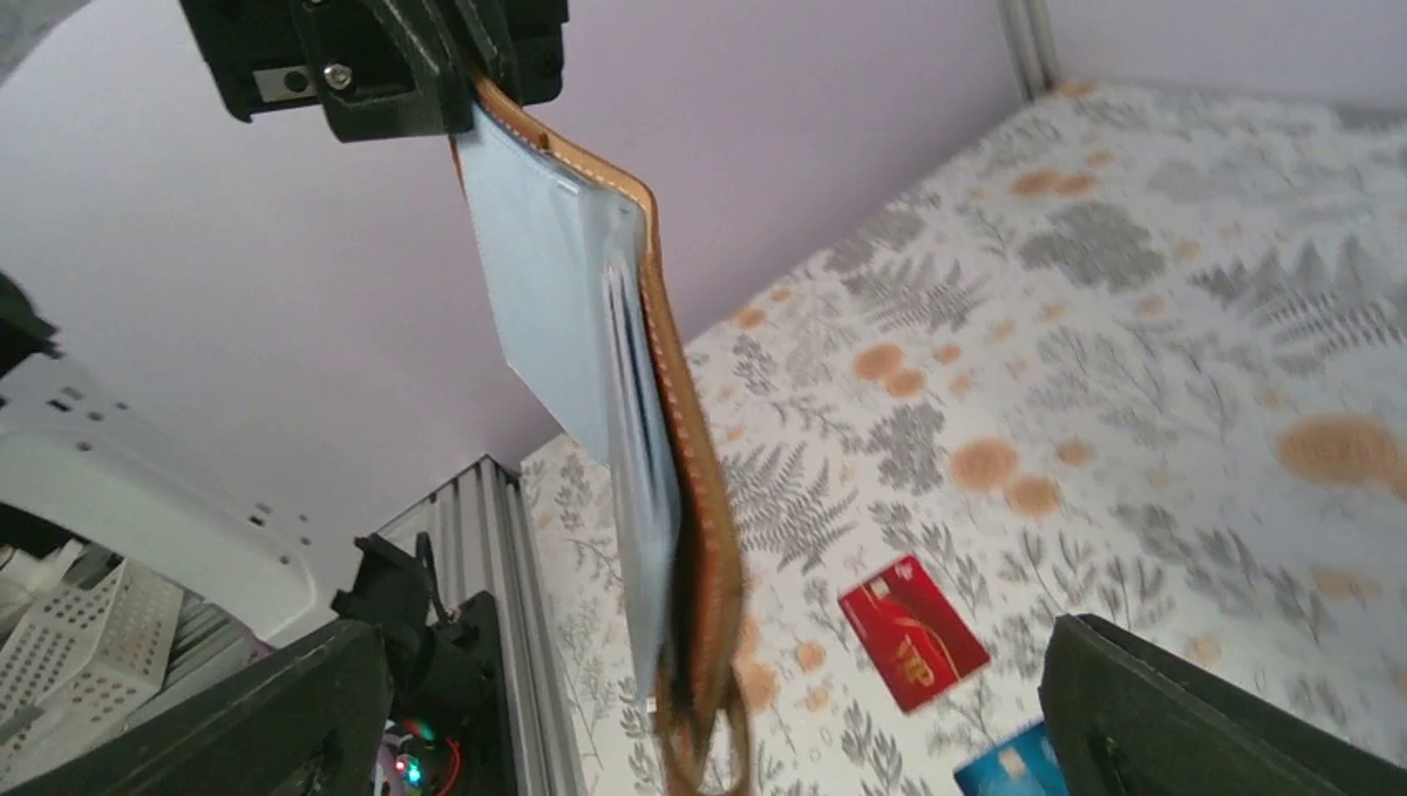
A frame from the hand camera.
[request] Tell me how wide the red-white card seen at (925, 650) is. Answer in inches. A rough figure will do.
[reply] about 2 in
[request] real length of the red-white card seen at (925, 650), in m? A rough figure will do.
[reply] about 0.08 m
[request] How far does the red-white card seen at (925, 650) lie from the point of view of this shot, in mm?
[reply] about 385 mm
